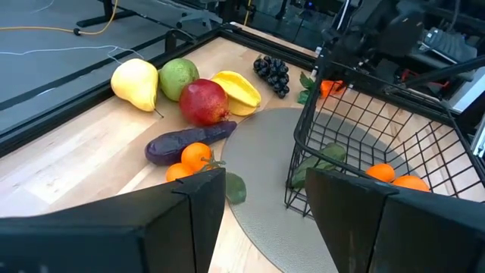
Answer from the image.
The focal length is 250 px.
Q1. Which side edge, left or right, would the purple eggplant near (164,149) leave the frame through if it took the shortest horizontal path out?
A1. left

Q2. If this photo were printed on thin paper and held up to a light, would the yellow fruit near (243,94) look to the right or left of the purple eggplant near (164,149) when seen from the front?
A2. right

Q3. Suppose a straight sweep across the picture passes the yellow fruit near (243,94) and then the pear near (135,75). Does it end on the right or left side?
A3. left

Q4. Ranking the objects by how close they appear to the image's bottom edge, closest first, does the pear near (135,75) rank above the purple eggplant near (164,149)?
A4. no

